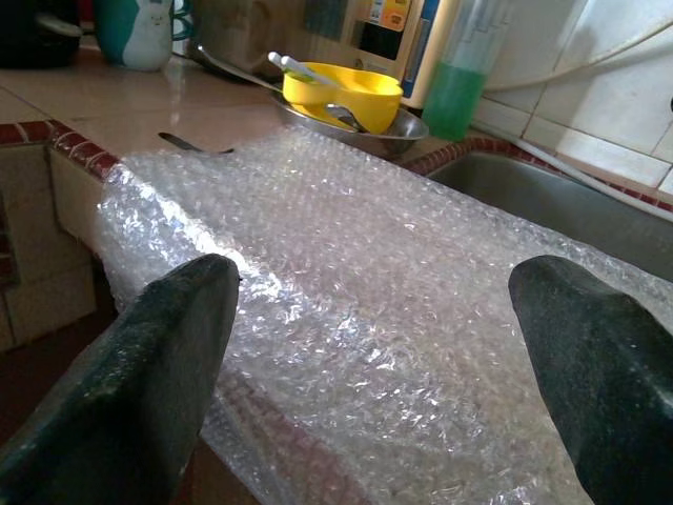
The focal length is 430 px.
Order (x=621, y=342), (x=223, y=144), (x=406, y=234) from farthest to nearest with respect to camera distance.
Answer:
(x=223, y=144)
(x=406, y=234)
(x=621, y=342)

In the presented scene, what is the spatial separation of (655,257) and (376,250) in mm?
495

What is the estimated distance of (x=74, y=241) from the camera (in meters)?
0.345

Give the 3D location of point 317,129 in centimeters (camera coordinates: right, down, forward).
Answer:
(-1.8, -10.1, 36.9)

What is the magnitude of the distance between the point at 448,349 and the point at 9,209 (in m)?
0.313

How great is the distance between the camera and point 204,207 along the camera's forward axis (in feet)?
0.752

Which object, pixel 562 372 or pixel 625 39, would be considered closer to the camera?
pixel 562 372

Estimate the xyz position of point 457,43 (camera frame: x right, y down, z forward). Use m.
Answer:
(0.139, -0.233, 0.485)

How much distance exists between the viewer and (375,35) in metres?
0.540

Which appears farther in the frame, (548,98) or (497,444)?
(548,98)

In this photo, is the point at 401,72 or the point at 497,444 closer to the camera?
the point at 497,444

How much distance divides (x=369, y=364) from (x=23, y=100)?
0.349m

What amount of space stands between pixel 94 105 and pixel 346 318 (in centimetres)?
31.5

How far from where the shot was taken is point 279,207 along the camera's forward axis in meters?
0.242

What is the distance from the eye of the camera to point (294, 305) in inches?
7.44

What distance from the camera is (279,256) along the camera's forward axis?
204mm

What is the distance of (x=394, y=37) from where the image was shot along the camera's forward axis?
528 millimetres

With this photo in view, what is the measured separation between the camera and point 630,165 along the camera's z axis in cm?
59.6

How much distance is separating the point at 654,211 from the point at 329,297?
518mm

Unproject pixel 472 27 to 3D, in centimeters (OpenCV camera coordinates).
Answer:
(15.1, -24.4, 47.1)

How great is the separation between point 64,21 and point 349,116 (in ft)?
0.934

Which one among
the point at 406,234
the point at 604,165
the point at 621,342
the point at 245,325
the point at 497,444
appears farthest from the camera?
the point at 604,165

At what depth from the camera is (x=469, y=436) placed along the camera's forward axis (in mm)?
153
